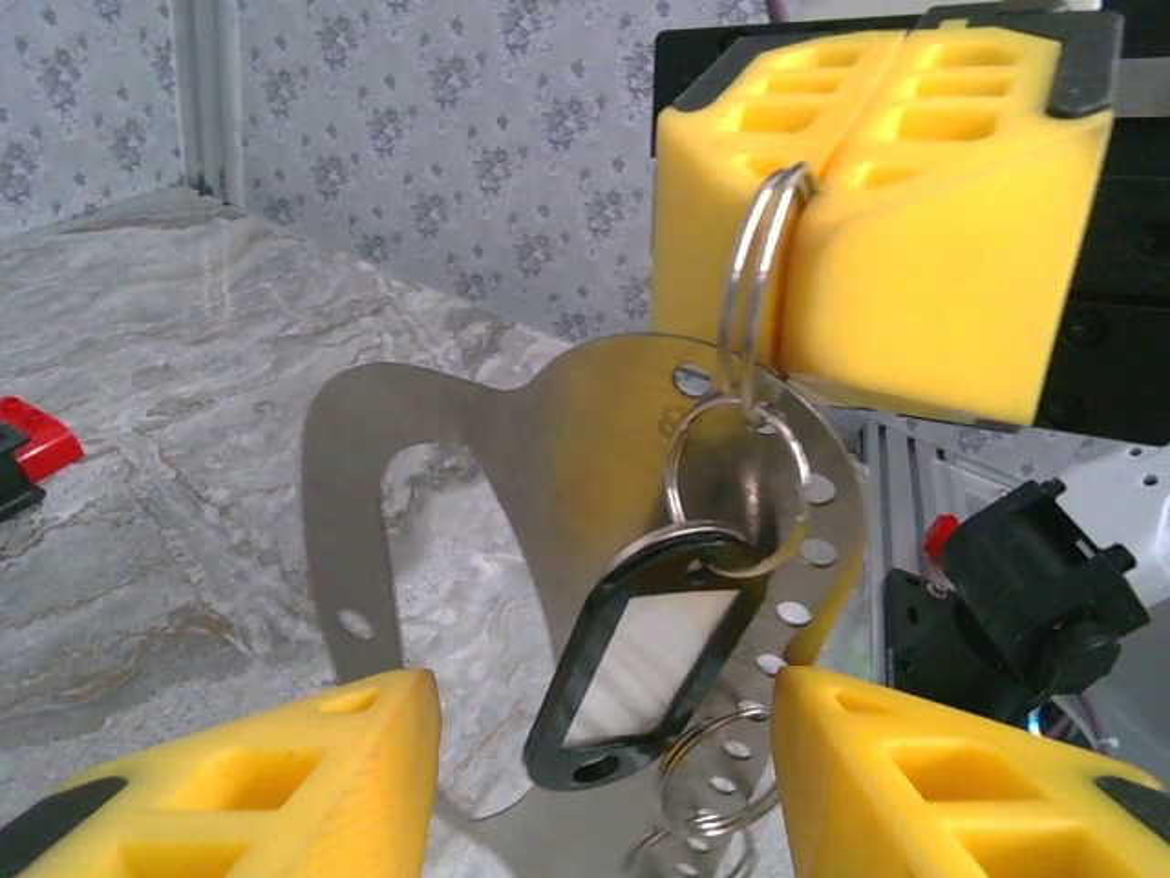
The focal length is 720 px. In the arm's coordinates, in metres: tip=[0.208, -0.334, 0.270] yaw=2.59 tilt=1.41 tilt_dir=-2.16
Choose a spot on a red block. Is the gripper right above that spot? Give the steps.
Red block: pixel (50, 449)
Where the gripper would land: (604, 710)
Error right in the picture ≈ -0.265 m
Error up in the picture ≈ 0.262 m
Picture right, in the arm's axes = (cos(yaw), sin(yaw)) = (cos(2.59), sin(2.59)) = (-0.852, 0.524)
Picture up, in the arm's axes = (-sin(yaw), cos(yaw)) = (-0.524, -0.852)
Move = error right × picture right + error up × picture up = -0.265 × (-0.852, 0.524) + 0.262 × (-0.524, -0.852) = (0.088, -0.362) m
Target = tip + move = (0.208, -0.334) + (0.088, -0.362) = (0.296, -0.696) m
Length of the move = √(0.088² + (-0.362)²) = 0.373 m
Lined up (within 0.02 m)? 0.373 ≥ 0.02, so no
